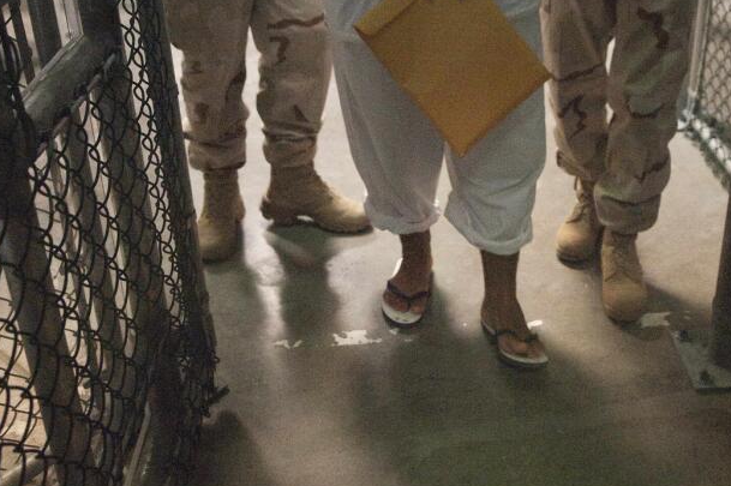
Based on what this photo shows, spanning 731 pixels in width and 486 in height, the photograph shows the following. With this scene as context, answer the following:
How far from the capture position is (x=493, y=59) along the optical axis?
1.75 m

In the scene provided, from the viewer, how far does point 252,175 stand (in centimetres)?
304

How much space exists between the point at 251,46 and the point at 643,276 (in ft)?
7.97

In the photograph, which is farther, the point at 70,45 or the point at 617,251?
the point at 617,251

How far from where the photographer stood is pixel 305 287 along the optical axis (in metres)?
2.47

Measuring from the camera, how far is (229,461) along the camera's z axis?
1.94 m

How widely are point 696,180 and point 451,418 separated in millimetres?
1282

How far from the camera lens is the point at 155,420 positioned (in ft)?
5.90

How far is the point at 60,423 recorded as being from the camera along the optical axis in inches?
50.2

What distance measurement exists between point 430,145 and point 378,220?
9.1 inches

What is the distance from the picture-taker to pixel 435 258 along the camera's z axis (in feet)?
8.34

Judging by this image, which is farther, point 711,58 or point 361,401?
point 711,58

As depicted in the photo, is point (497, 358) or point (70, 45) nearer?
point (70, 45)

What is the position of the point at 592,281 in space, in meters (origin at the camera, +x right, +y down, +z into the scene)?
(0.59, 0.10, 2.44)

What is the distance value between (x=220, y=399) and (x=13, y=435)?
429 millimetres

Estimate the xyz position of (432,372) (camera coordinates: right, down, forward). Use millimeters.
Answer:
(152, 288, 2154)

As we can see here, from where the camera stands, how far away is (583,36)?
2145mm

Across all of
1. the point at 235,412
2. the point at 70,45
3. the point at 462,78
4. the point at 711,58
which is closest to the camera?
the point at 70,45

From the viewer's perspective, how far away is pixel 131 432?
162cm

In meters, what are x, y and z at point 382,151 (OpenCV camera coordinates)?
(0.04, -0.20, 2.03)

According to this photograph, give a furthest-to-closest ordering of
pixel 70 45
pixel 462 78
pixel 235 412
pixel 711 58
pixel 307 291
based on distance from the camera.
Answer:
pixel 711 58 → pixel 307 291 → pixel 235 412 → pixel 462 78 → pixel 70 45

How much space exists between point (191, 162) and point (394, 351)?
0.81m

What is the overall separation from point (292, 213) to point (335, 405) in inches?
30.9
